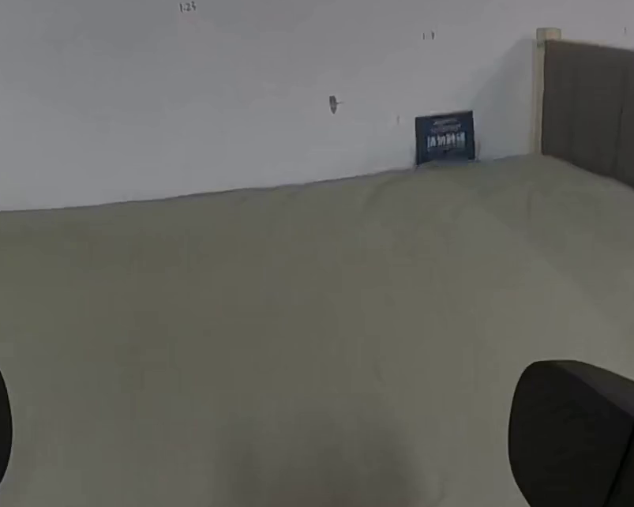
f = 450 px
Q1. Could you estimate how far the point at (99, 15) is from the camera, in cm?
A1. Approx. 87.4 centimeters

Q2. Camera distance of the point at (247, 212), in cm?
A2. Approx. 95.3 centimeters

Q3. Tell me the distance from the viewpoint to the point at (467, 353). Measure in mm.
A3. Approx. 529 millimeters

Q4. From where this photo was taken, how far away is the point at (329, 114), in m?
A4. Approx. 1.090 meters

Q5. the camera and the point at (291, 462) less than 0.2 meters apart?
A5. Nope

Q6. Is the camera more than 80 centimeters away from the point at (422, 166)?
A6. Yep

